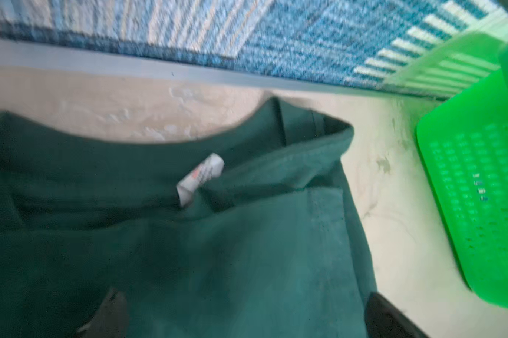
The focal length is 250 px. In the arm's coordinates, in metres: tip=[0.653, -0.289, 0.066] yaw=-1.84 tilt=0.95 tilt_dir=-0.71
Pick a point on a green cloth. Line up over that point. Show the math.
Green cloth: pixel (46, 216)
Spot straight below the gripper: (213, 297)
Gap right in the picture: about -0.071 m
Gap up in the picture: about 0.031 m
Picture right, in the arm's axes = (cos(yaw), sin(yaw)) = (cos(-1.84), sin(-1.84)) = (-0.266, -0.964)
Picture up, in the arm's axes = (-sin(yaw), cos(yaw)) = (0.964, -0.266)
Move = gap right * picture right + gap up * picture up = -0.071 * (-0.266, -0.964) + 0.031 * (0.964, -0.266) = (0.049, 0.060) m
Goal = tip + move = (0.653, -0.289) + (0.049, 0.060) = (0.702, -0.229) m
Length of the move = sqrt(0.049^2 + 0.060^2) = 0.077 m
Lined up before the move (within 0.02 m)? 0.077 >= 0.02, so no
